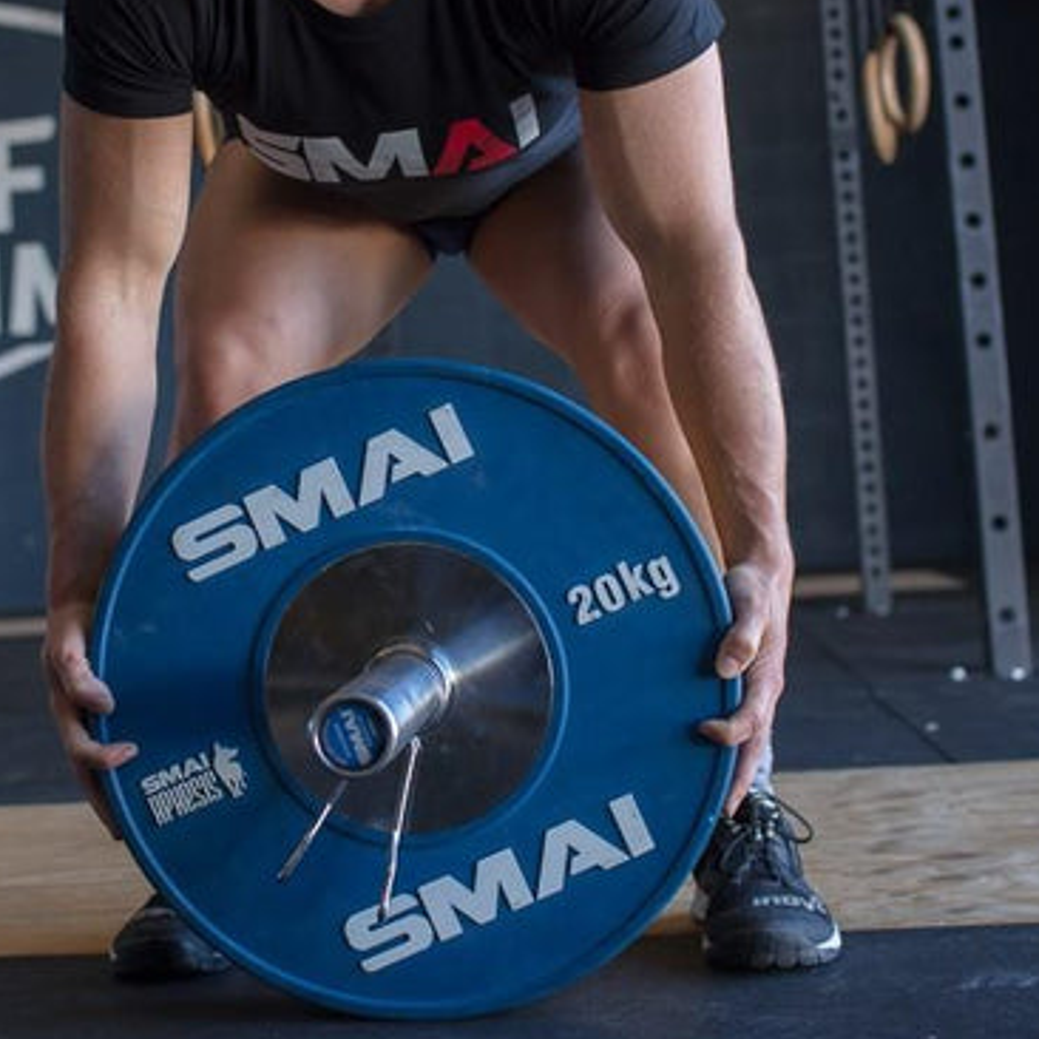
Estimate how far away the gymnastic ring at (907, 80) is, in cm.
334.6
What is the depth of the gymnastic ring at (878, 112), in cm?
372.7
